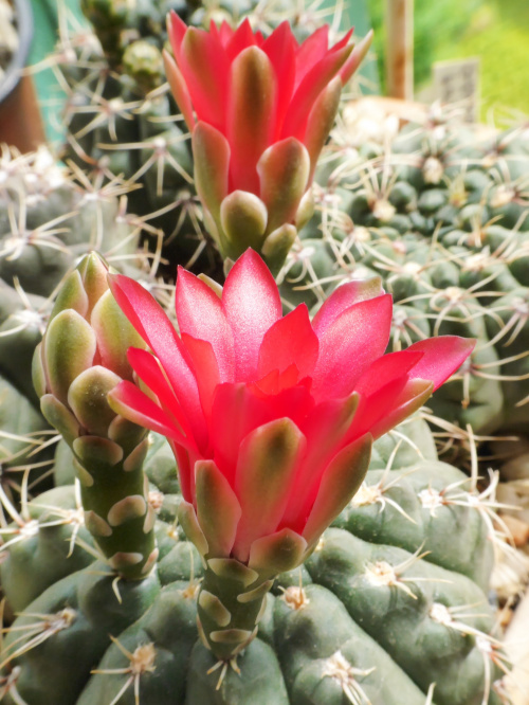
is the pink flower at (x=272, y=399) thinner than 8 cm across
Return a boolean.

True

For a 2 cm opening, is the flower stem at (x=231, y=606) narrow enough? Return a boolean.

True

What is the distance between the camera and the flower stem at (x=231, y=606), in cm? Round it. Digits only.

13

